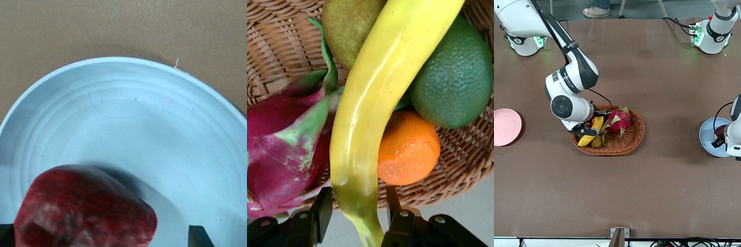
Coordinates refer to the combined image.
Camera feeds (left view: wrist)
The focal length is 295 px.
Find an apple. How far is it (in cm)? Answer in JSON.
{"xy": [85, 225], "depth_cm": 14.5}
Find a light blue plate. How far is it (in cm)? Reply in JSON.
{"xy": [207, 151], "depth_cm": 18.2}
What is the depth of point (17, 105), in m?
0.193
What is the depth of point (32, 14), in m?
0.205
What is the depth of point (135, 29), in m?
0.187
